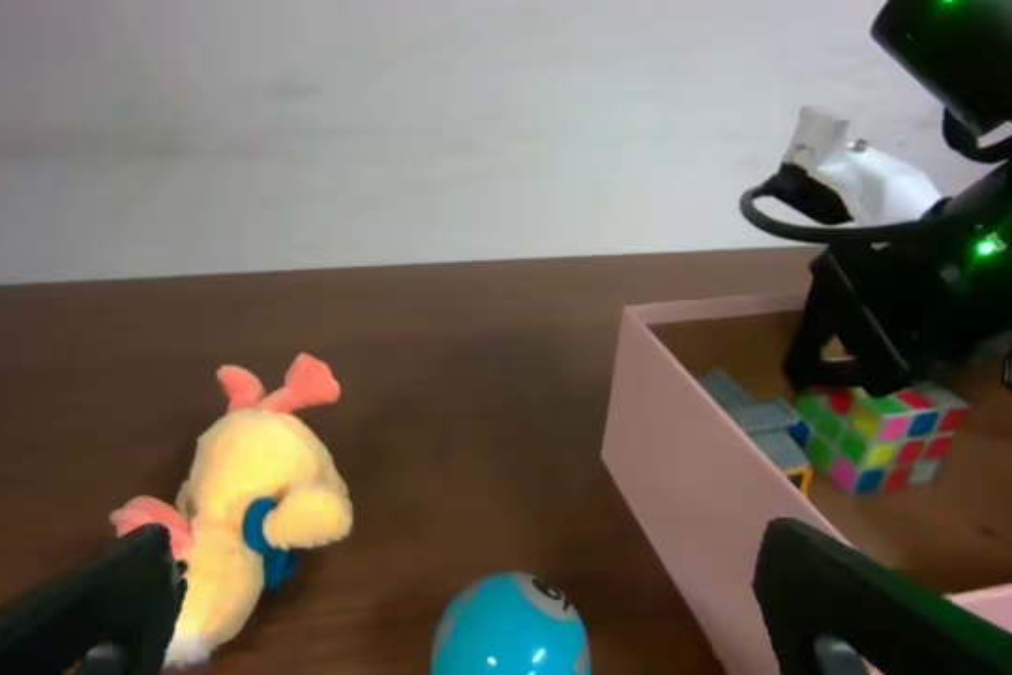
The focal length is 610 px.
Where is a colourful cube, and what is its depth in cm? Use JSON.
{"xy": [885, 432], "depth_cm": 31.8}
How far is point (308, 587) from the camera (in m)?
0.288
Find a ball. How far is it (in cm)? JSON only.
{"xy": [510, 629], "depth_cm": 20.7}
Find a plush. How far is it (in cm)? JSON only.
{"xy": [257, 507], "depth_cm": 26.5}
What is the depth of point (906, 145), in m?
0.661
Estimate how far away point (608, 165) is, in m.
0.617
